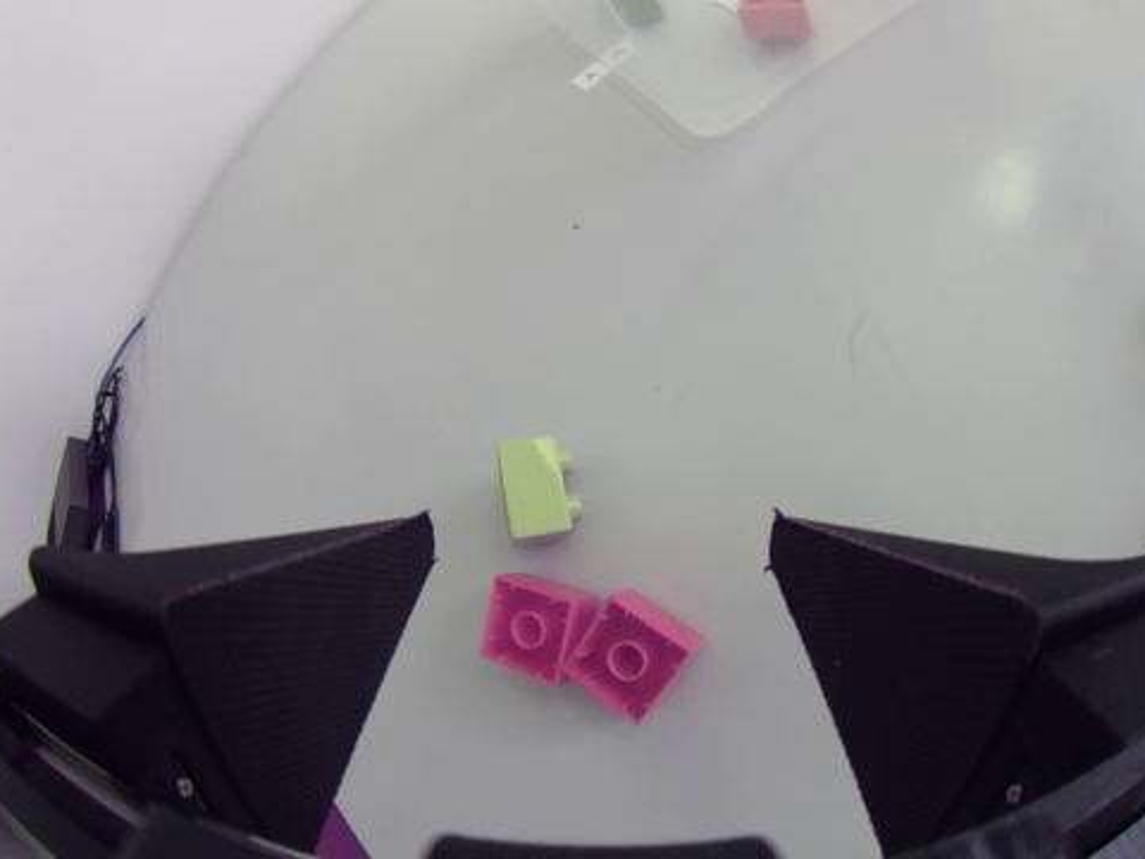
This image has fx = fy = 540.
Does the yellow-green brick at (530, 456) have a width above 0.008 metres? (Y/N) Y
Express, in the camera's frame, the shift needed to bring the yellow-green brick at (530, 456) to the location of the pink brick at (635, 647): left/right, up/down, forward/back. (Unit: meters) 0.033 metres to the right, 0.057 metres down, 0.019 metres back
